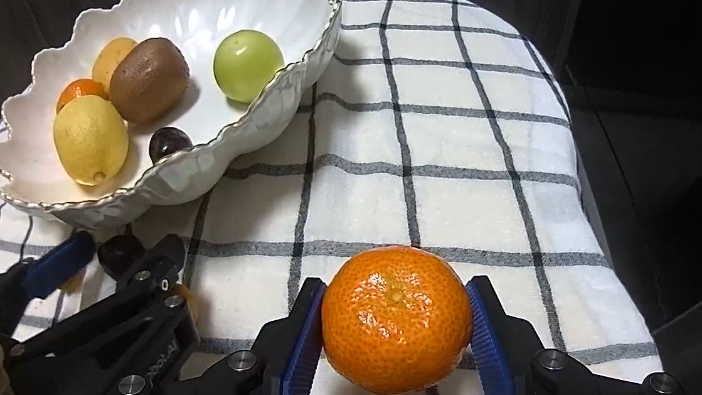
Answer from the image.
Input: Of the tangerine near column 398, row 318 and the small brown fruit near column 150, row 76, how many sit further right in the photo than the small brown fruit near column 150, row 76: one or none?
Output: one
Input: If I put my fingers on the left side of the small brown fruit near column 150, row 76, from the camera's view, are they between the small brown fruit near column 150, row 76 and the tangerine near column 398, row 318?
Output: no
